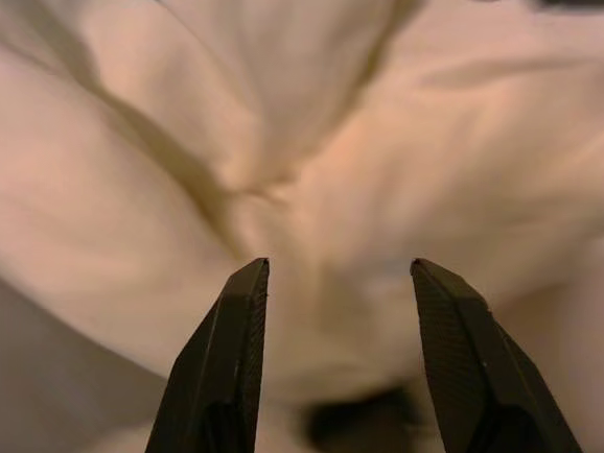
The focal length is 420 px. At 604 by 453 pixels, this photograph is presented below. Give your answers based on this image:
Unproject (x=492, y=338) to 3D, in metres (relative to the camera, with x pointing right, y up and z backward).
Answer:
(0.034, -0.020, -0.077)

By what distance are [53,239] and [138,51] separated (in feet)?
0.223

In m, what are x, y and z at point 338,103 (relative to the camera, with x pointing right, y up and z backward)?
(0.015, 0.051, -0.177)

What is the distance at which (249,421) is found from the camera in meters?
0.077

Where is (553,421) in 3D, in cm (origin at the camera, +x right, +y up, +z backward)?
(3.8, -3.0, -6.5)

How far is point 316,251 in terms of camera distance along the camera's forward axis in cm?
19.0

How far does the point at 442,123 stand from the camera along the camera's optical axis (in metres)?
0.175

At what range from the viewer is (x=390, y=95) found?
177 millimetres

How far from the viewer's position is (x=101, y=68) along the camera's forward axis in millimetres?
142

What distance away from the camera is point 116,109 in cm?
14.1

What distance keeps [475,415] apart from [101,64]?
0.147m

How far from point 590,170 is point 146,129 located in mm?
166

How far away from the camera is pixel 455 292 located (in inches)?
3.50

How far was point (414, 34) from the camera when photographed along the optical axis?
18.0cm

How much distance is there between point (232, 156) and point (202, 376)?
4.17 inches

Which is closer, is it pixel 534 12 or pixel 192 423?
pixel 192 423

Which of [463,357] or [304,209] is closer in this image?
[463,357]

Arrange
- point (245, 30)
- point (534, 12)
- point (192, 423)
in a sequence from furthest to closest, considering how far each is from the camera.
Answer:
point (534, 12)
point (245, 30)
point (192, 423)

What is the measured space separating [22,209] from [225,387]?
0.377ft

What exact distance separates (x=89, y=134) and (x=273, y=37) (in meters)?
0.068

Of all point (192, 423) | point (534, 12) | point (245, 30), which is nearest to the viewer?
point (192, 423)

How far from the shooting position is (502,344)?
0.076 m

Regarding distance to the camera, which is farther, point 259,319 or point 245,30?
point 245,30
